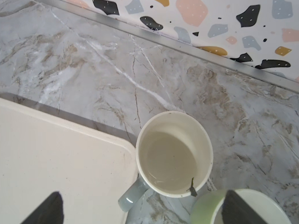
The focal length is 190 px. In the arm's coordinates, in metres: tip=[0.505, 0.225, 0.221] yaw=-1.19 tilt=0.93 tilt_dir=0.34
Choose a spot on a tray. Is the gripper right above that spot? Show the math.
Tray: pixel (6, 159)
Where the gripper would land: (138, 199)
Gap right in the image ≈ -0.188 m
Gap up in the image ≈ 0.046 m
Image right, in the arm's axes = (cos(yaw), sin(yaw)) = (cos(-1.19), sin(-1.19)) = (0.372, -0.928)
Image up, in the arm's axes = (-sin(yaw), cos(yaw)) = (0.928, 0.372)
Move = gap right × image right + gap up × image up = -0.188 × (0.372, -0.928) + 0.046 × (0.928, 0.372) = (-0.027, 0.192) m
Goal = tip + move = (0.505, 0.225) + (-0.027, 0.192) = (0.478, 0.417) m
Length of the move = √((-0.027)² + 0.192²) = 0.194 m
Lined up (within 0.02 m)? 0.194 ≥ 0.02, so no
